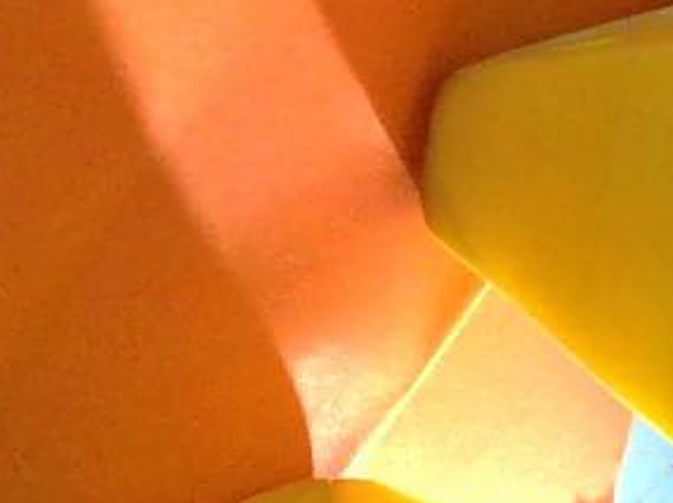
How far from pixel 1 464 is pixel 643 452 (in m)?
0.106

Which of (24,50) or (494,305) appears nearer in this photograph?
(24,50)

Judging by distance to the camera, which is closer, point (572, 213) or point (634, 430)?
point (572, 213)

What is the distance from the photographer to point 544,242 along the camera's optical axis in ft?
0.244

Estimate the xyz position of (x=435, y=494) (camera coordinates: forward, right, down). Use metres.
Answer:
(0.113, 0.012, 0.029)

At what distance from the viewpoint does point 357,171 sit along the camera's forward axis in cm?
8.1

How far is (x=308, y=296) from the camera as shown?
0.083m

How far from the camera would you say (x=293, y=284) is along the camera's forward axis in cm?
8.2

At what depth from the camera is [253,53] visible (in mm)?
70

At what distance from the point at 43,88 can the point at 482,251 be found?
0.039 meters

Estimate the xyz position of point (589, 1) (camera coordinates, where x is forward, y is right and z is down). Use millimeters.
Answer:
(92, 25, -25)

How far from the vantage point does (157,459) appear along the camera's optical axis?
80mm

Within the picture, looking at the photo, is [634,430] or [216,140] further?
[634,430]

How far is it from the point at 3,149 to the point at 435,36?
0.039 meters

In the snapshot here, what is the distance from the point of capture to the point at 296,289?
82 millimetres

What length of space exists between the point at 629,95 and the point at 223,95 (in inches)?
1.17

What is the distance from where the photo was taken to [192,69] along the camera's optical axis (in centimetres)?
6.7

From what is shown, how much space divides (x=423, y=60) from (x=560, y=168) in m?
0.017

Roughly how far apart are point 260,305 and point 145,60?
0.083ft

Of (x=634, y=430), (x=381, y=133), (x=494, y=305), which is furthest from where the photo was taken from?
(x=634, y=430)

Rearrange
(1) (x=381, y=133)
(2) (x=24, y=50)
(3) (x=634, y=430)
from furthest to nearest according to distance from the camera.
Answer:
(3) (x=634, y=430) > (1) (x=381, y=133) > (2) (x=24, y=50)

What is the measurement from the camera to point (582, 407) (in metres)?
0.127

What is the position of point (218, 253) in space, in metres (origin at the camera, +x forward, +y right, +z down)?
(0.075, -0.010, 0.000)
